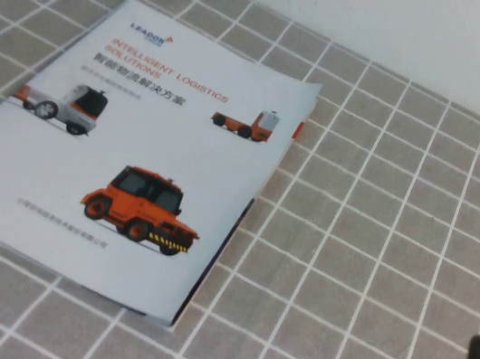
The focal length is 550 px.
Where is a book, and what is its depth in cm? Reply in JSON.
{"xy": [143, 142], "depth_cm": 44.8}
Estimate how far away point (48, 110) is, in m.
0.435
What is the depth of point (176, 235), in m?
0.410
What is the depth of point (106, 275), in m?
0.375
